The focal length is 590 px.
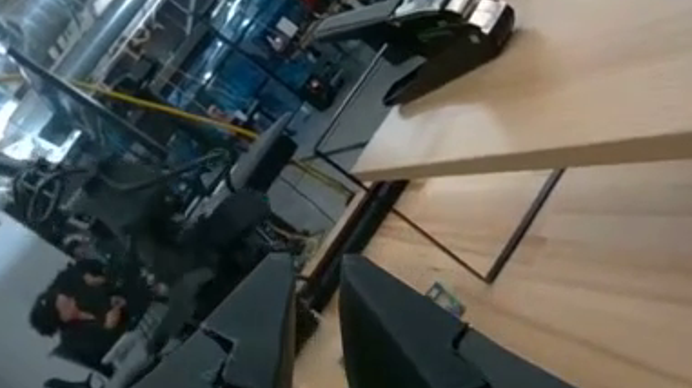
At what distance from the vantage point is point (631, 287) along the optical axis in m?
0.371

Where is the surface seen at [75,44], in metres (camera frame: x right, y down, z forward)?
(-2.103, -1.165, 4.315)

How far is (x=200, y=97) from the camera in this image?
189.09 inches

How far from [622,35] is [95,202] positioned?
404 mm

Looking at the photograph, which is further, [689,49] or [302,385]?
[302,385]

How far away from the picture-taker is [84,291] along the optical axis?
408.7cm

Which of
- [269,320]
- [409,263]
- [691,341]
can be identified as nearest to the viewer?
[269,320]

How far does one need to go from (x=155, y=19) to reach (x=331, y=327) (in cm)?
445.9

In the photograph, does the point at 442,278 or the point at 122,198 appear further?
the point at 442,278

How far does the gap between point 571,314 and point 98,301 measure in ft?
13.771

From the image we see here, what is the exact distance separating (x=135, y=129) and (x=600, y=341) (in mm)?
1264

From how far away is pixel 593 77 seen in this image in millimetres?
235

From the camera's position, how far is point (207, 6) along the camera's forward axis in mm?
4667

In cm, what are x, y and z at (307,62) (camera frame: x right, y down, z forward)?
(-33.0, -109.2, 487.1)

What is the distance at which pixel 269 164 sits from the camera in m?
1.252

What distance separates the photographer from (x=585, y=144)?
20.8cm

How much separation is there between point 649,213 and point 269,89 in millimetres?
4726

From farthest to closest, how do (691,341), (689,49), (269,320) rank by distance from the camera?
(691,341), (689,49), (269,320)

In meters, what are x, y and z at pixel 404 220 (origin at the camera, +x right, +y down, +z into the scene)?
(0.067, 0.032, 0.735)

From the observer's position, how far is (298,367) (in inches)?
28.19

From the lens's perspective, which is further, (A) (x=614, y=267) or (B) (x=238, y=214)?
(B) (x=238, y=214)

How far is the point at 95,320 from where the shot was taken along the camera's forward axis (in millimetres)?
3956

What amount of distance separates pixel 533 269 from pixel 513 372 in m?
0.413
